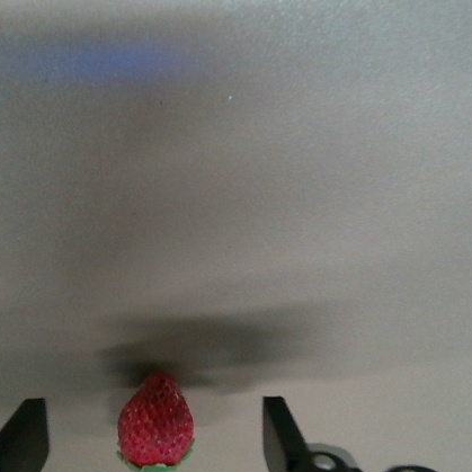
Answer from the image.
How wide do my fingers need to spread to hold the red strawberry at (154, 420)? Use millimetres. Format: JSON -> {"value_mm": 28}
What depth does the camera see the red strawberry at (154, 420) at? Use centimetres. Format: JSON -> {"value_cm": 15.8}
